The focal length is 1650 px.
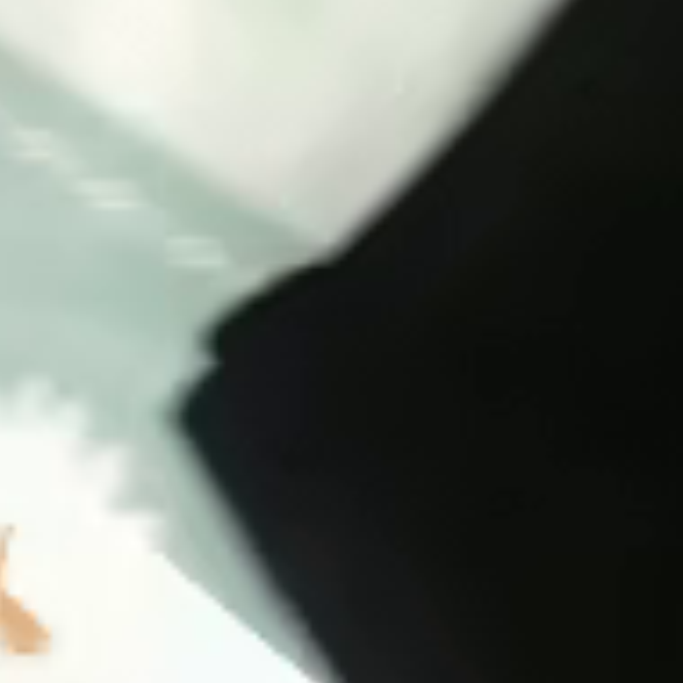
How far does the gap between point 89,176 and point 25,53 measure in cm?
4.3

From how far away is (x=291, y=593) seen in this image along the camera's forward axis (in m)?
0.422

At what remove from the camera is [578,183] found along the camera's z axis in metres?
0.356

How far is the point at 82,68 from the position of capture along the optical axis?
0.465 metres

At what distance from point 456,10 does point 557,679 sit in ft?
0.496

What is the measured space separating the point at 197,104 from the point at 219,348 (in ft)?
0.206

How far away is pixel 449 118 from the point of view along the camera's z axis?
14.93 inches

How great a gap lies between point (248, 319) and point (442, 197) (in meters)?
0.070

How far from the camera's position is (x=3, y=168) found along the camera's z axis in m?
0.492

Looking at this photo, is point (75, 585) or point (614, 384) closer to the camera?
point (614, 384)

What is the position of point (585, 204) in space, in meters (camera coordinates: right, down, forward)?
(0.052, -0.029, 0.354)

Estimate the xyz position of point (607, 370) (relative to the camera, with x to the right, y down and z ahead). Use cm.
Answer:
(5.7, 0.6, 35.2)

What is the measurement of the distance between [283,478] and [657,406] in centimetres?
11.3

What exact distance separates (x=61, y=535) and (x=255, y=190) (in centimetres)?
12.9

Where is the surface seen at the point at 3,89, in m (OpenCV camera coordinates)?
(-0.097, -0.071, 0.489)

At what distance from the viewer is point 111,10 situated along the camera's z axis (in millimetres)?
455

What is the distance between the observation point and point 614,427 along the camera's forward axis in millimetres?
351

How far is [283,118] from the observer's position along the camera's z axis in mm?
414

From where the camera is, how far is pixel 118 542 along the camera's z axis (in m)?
0.467
